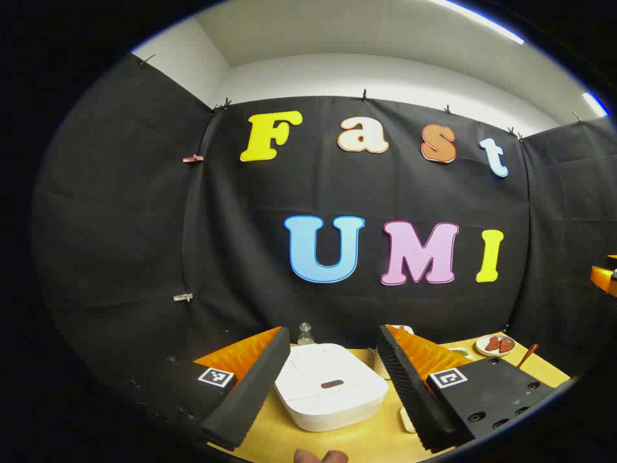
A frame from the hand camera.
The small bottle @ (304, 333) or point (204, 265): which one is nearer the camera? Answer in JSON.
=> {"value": "small bottle @ (304, 333)"}
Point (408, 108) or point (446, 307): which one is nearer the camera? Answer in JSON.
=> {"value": "point (446, 307)"}
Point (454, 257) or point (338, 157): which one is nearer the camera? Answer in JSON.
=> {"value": "point (454, 257)"}
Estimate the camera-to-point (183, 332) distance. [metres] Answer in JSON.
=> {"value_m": 0.742}
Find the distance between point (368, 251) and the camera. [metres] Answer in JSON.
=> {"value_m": 0.758}
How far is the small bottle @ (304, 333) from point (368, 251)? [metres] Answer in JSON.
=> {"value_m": 0.412}
